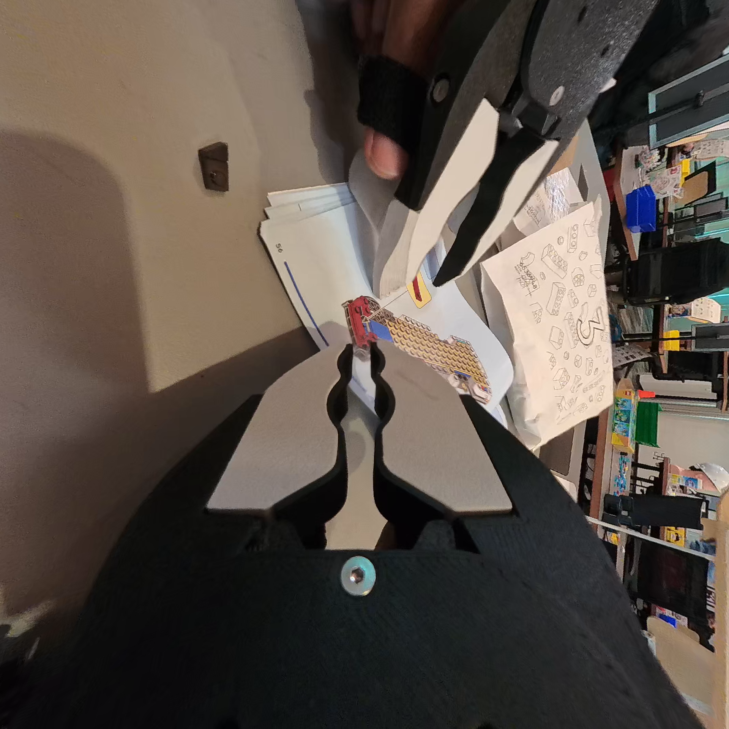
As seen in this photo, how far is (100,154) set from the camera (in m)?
0.10

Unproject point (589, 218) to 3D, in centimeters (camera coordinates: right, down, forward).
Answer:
(19.3, -12.5, 26.2)

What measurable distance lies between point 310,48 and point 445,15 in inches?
2.98

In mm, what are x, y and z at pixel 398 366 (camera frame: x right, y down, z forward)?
(12, 1, 109)

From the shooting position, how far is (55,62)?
9.0 cm

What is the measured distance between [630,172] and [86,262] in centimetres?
265.1

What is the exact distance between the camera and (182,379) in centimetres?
11.3

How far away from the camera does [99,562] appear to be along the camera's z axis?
0.10 metres

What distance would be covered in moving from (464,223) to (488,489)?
0.16m

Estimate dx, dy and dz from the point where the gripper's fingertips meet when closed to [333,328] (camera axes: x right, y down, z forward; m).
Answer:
(-0.014, -0.010, 0.009)

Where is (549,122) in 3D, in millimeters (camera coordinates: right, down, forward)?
(80, -105, 133)

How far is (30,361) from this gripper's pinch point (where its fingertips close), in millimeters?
111

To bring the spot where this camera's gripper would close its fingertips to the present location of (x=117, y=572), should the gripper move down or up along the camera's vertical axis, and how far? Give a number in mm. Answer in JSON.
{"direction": "down", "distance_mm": 45}

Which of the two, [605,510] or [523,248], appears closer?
[523,248]

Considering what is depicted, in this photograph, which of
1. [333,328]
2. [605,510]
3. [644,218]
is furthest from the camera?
[644,218]

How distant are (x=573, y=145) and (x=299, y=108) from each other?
37.1cm

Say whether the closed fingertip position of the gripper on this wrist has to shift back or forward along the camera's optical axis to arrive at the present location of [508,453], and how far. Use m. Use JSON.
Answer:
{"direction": "back", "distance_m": 0.068}

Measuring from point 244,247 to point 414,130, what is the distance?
0.269 feet

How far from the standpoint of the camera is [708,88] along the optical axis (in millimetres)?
1233

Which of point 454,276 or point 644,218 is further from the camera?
point 644,218

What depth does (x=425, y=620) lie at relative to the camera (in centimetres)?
4.5

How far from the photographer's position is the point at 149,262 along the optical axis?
10.6 cm

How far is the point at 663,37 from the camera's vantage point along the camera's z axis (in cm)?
131.2

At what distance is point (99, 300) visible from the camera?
0.320 feet

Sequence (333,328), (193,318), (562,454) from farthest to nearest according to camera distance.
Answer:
1. (562,454)
2. (333,328)
3. (193,318)

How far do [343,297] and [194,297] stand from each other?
6.9 centimetres
